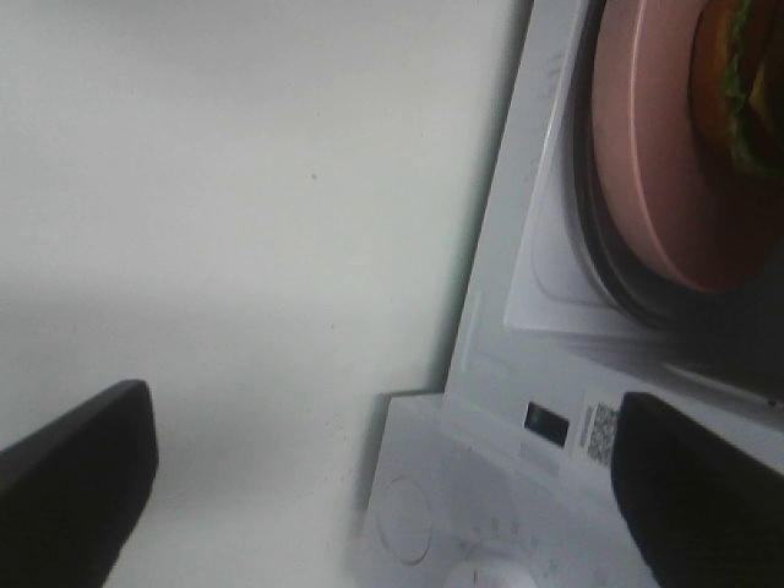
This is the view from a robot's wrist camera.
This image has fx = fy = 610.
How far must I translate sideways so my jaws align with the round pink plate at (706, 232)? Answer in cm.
17 cm to the right

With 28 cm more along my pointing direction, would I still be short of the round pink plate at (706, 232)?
No

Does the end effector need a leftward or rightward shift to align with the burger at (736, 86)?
Right

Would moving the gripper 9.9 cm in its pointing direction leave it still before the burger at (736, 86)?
Yes

